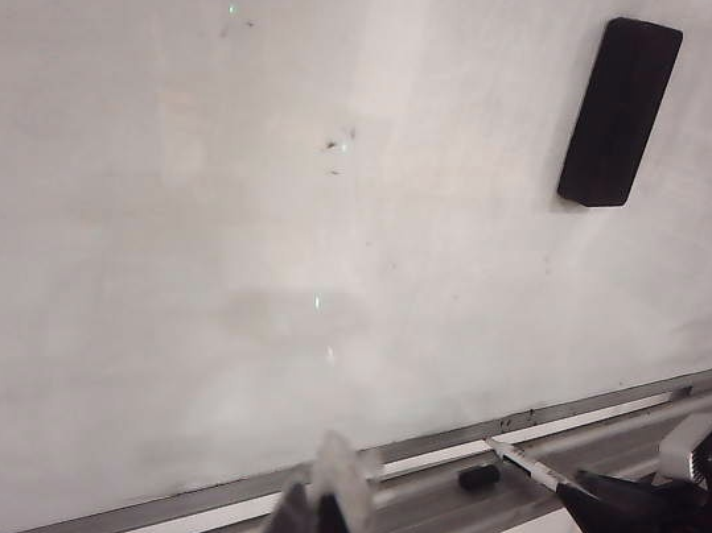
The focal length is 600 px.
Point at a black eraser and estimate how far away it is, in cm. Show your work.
Pixel: (621, 110)
Edge pixels: (581, 102), (653, 124)
Size in pixels = √((653 - 581)² + (124 - 102)²) = 75 px
Real size ≈ 5.5 cm
Distance = focal length × real size / size in pixels = 600 × 5.5 / 75 = 44.0 cm
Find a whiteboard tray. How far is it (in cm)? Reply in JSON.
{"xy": [435, 491], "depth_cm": 47.9}
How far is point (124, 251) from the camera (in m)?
0.287
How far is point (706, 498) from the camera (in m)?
0.400
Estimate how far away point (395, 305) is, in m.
0.400
